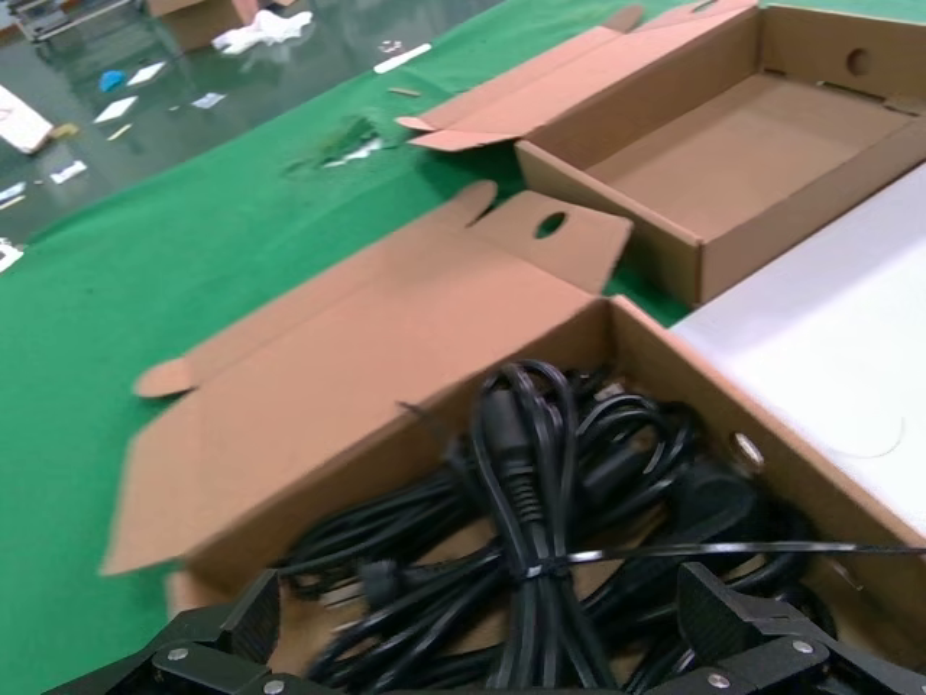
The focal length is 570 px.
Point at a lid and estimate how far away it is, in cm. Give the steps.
Pixel: (460, 285)
Edge pixels: (120, 496), (575, 206)
Span in pixels = √((575 - 120)² + (496 - 206)²) = 540 px
Real span ≈ 32.4 cm
Depth = focal length × real span / span in pixels = 570 × 32.4 / 540 = 34.2 cm
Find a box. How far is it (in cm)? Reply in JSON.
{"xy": [731, 123], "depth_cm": 44.7}
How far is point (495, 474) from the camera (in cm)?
22.5
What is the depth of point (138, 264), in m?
0.56
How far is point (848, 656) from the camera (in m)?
0.11
